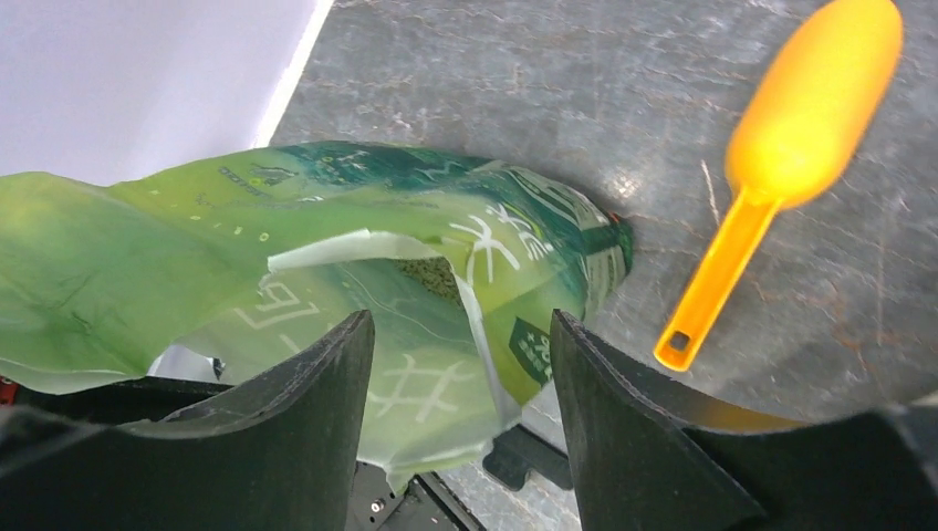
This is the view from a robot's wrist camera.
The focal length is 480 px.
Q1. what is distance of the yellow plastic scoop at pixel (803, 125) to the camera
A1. Maybe 24.8cm.

